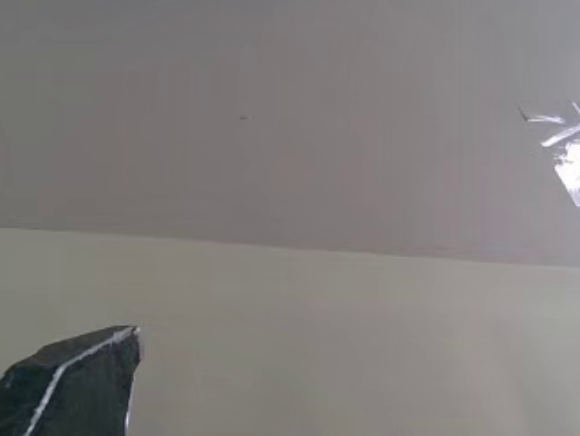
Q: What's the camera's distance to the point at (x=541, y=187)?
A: Around 0.235 m
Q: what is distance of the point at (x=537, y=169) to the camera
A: Around 0.243 m
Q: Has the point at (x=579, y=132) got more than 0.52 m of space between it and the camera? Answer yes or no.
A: No
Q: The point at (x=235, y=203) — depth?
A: Around 0.178 m
